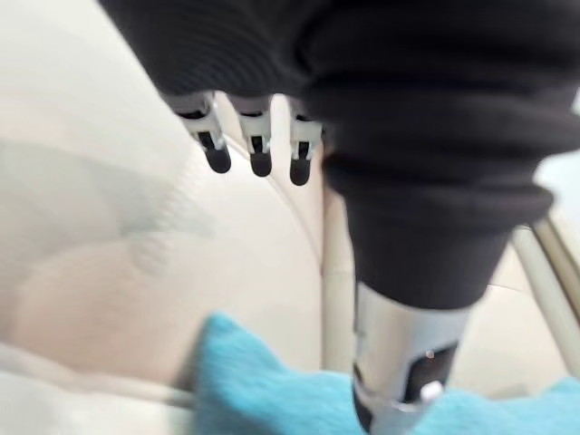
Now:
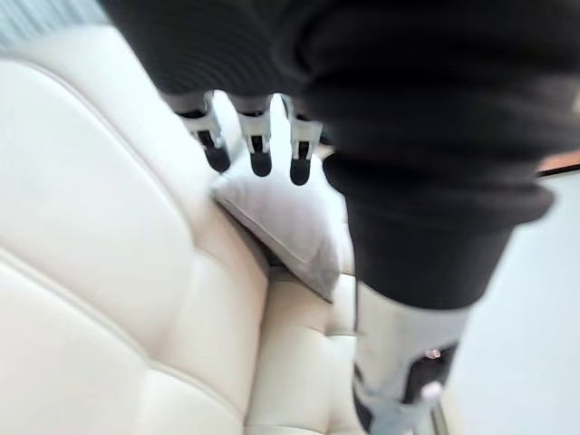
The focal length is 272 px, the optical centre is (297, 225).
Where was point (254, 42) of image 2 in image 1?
on the gripper
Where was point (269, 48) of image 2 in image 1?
on the gripper
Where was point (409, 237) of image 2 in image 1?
on the gripper
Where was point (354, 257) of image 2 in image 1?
on the gripper
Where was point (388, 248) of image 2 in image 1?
on the gripper
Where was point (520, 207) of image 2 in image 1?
on the gripper
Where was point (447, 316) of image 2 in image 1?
on the gripper
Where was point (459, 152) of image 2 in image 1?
on the gripper
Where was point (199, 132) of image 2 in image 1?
on the gripper
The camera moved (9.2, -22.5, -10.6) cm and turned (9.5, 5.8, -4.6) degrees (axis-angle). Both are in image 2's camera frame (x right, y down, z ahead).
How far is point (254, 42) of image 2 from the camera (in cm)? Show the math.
Same point in image 1: it moves with the camera, so can't triangulate
Depth ~ 5.3 cm
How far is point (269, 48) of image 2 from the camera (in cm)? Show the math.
Same point in image 1: it moves with the camera, so can't triangulate
Depth ~ 5.3 cm
